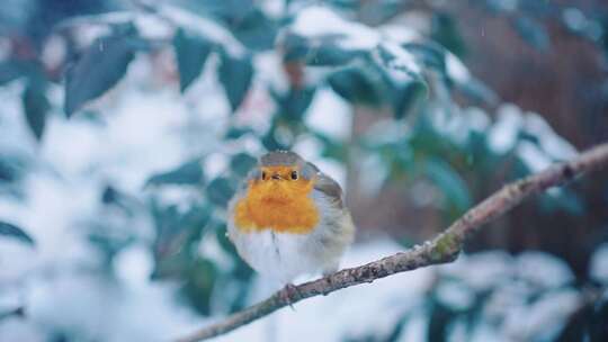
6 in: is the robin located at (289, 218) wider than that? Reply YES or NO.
NO

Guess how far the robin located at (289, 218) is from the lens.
81.6 cm

